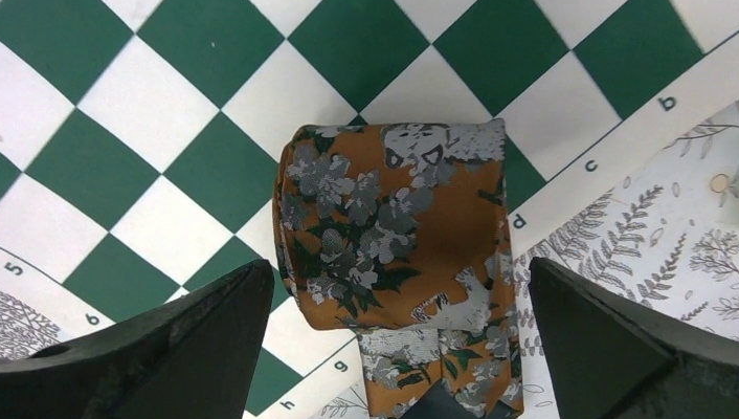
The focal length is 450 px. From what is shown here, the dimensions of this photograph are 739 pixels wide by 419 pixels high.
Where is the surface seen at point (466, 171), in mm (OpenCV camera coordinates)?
(28, -11, 130)

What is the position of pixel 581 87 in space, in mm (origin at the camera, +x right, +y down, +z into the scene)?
(82, -47, 168)

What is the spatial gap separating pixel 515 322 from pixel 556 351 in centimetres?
8.9

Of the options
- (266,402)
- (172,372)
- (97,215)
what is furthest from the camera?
(266,402)

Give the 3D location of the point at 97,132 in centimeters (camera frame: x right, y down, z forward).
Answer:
(-10.4, -2.9, 18.0)

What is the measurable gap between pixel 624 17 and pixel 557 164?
0.059 metres

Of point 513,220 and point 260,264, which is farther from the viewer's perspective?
point 513,220

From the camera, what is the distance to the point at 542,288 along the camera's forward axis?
0.133 meters

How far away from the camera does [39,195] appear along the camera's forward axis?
191 millimetres

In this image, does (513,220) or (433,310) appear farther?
(513,220)

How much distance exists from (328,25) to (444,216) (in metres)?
0.084

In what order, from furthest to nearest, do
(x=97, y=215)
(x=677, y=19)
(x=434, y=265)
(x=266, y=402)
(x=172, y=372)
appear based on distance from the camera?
(x=266, y=402)
(x=97, y=215)
(x=677, y=19)
(x=434, y=265)
(x=172, y=372)

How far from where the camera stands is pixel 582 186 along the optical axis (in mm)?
184

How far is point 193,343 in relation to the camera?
96 mm

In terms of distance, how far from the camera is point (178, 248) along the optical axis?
0.199 meters

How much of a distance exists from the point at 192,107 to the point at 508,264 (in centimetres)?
14.4

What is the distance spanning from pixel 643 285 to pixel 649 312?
132 millimetres

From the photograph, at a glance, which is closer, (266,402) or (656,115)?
(656,115)

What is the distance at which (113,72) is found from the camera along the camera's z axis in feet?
0.560

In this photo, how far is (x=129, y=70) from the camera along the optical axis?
170 millimetres

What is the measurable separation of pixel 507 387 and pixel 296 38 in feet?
0.578

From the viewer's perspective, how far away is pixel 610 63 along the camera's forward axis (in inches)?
6.46

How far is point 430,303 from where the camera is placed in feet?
0.467
